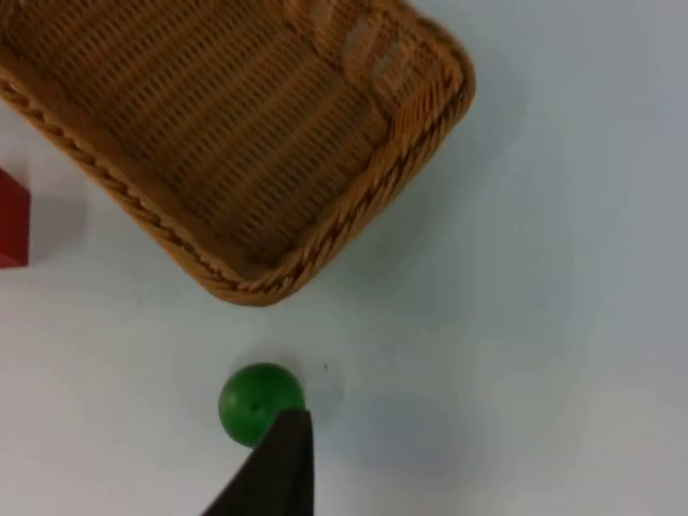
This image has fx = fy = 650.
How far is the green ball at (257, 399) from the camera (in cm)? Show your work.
Actual size ~ 4.2 cm
Endpoints: (223, 426), (290, 374)
Apparent size = sqrt((290 - 223)**2 + (426 - 374)**2) = 85 px
Distance = focal length * actual size / apparent size = 650 * 4.2 / 85 = 32.1 cm
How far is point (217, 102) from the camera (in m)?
0.391
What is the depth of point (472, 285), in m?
0.378
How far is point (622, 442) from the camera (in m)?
0.358
